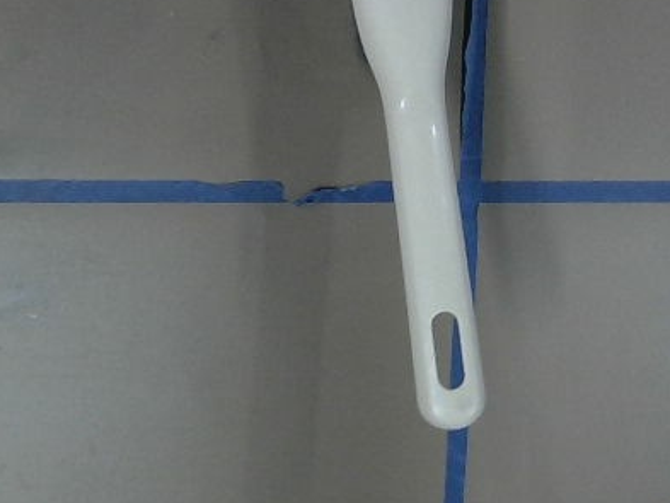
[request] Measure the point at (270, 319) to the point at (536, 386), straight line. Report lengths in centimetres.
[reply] 13.2
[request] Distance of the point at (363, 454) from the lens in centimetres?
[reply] 38.2
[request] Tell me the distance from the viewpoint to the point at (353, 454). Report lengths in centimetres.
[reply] 38.2
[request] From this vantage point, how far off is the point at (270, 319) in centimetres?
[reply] 36.6
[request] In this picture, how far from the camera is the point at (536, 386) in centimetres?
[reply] 37.9
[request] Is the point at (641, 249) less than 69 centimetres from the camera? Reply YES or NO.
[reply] YES
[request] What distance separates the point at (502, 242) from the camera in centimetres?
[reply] 36.4
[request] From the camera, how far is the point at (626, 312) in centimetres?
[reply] 37.4
